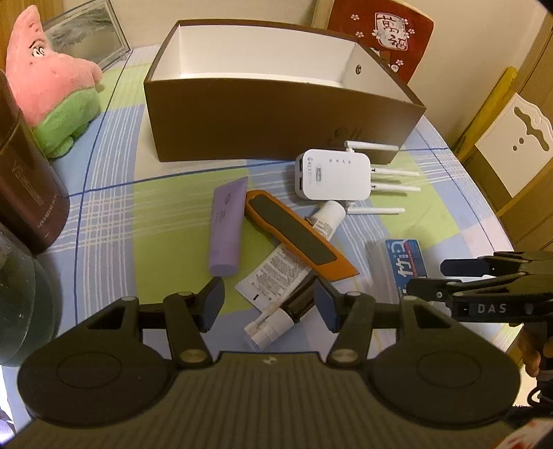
Input: depth of the spot at (107, 248) relative to the spot at (424, 335), how much more
Output: 17.4 cm
Input: Which is further off, the spot at (418, 288) or the spot at (339, 399)?
Output: the spot at (418, 288)
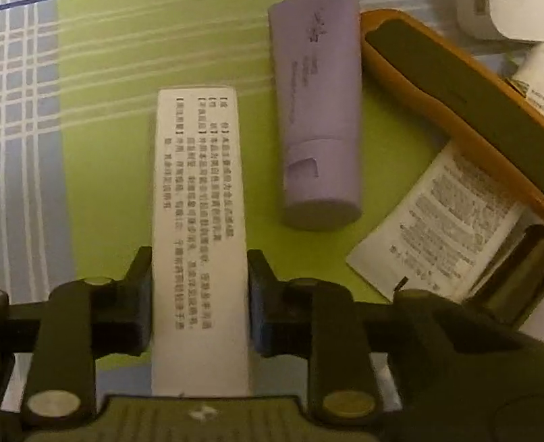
Input: Which is further off, the spot at (364, 66) or the spot at (165, 266)?
Output: the spot at (364, 66)
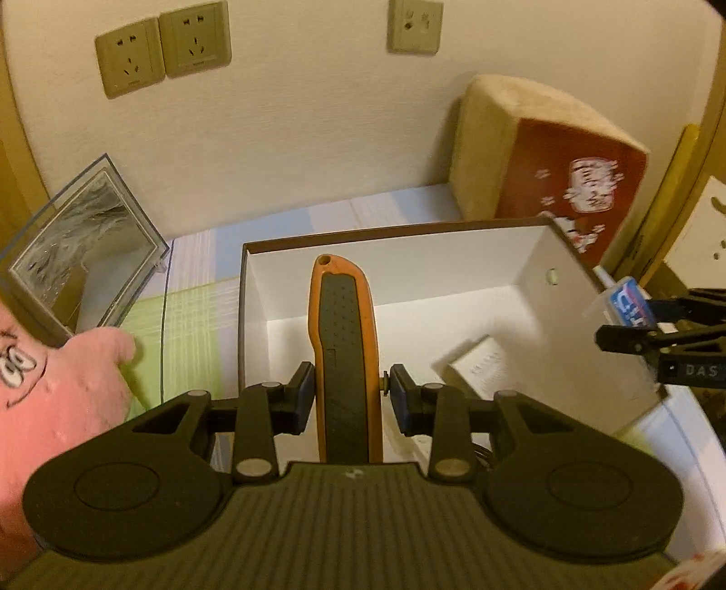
Input: Which is further off, the spot at (607, 318) or the spot at (428, 53)?
Output: the spot at (428, 53)
